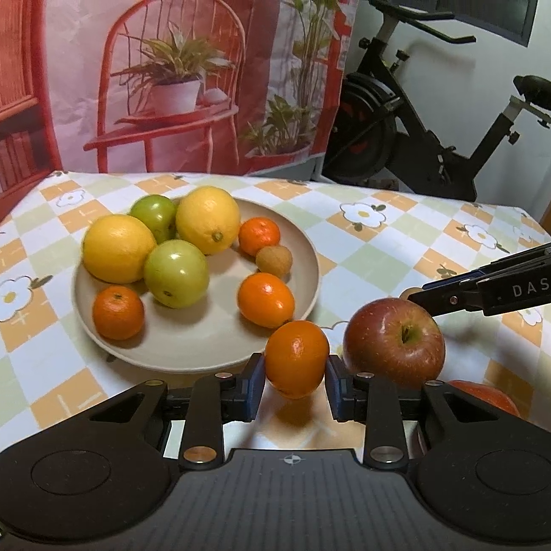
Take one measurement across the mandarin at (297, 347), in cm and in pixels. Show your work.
Actual size ≈ 4.0 cm
Edges: (286, 397), (304, 320)
Size in pixels = sqrt((304 - 286)^2 + (397 - 320)^2) = 79 px
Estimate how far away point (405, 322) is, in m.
0.180
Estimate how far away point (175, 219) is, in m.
0.246
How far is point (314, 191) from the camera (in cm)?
40.2
